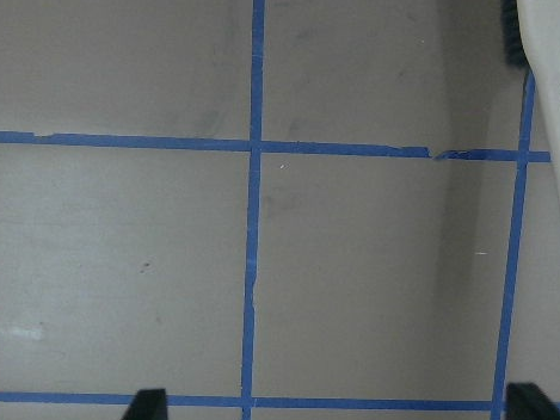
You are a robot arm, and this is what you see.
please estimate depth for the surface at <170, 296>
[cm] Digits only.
50.6

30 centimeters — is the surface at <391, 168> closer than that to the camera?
no

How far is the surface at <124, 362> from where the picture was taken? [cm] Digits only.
51.7

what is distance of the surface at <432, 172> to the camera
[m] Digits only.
0.488

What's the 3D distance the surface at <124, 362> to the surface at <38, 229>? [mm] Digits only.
143

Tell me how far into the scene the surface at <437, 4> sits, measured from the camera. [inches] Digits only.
18.2

